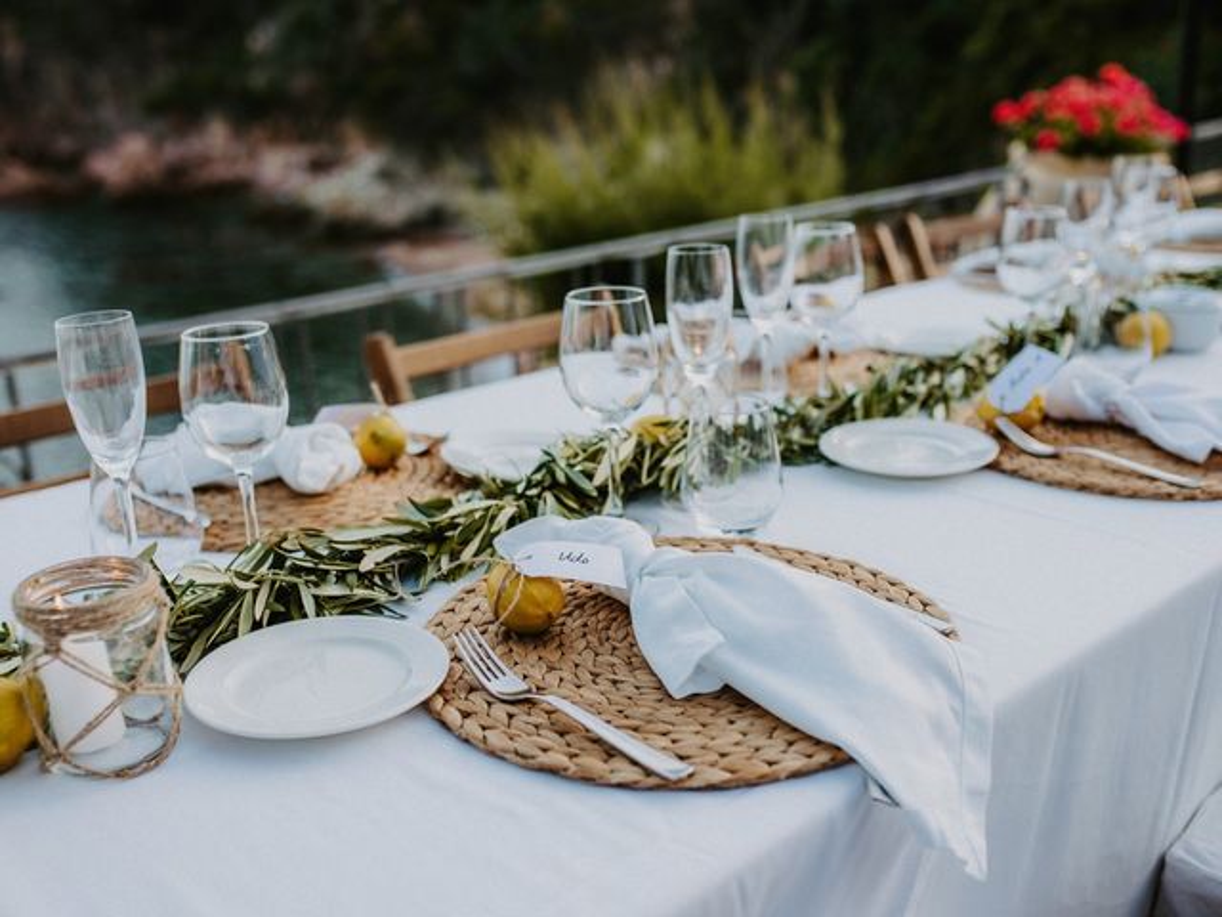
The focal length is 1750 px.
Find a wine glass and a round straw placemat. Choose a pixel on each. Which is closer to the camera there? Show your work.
Wine glass: pixel (105, 396), depth: about 133.6 cm
Round straw placemat: pixel (634, 692), depth: about 120.7 cm
Depths: 120.7 < 133.6
Closer: round straw placemat
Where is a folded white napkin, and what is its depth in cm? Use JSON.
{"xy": [814, 665], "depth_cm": 117.9}
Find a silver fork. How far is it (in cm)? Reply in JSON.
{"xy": [524, 692], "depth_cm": 119.8}
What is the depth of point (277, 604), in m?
1.322
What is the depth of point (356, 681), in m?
1.230
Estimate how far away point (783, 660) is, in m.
1.188
